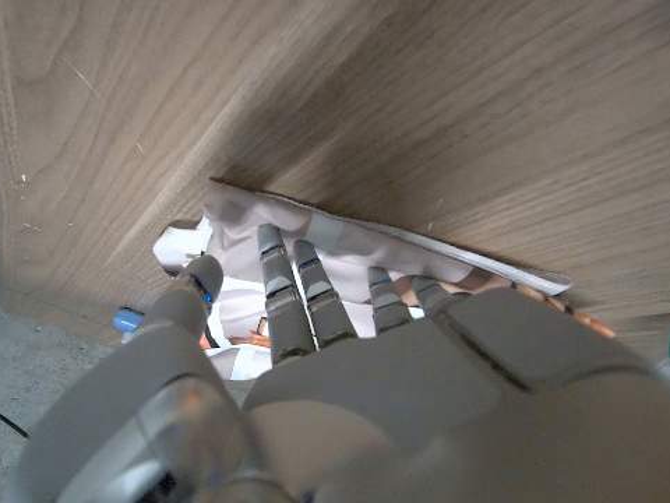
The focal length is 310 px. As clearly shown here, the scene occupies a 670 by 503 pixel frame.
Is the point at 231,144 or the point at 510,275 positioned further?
the point at 510,275

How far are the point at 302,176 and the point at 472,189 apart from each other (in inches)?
3.26

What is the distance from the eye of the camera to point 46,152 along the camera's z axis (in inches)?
6.75

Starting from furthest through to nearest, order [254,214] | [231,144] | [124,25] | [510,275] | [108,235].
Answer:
[108,235] → [510,275] → [254,214] → [231,144] → [124,25]

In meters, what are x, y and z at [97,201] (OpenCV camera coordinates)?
(-0.175, -0.034, 0.207)

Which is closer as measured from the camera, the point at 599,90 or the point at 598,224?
the point at 599,90

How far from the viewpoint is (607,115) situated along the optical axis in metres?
0.125

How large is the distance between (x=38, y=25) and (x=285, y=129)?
107 mm

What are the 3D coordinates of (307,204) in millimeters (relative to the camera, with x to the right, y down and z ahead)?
(-17, -25, 181)

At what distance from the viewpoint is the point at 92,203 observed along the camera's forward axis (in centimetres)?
20.9

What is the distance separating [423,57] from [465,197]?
0.231ft

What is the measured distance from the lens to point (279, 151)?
0.152 metres

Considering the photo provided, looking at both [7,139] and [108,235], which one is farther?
[108,235]

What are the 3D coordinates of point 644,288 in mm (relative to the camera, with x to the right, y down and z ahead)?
(176, 20, 206)

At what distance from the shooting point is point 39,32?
0.115 metres

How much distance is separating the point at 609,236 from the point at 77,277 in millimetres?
483

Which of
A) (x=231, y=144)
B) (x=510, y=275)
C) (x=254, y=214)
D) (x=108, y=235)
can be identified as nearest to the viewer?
(x=231, y=144)

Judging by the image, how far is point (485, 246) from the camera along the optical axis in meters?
0.192

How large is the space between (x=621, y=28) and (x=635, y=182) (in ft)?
0.222

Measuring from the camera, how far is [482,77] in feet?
0.386

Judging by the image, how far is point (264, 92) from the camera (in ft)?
0.420

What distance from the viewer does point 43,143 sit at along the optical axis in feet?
0.541

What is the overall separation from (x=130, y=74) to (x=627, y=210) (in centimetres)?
22.8
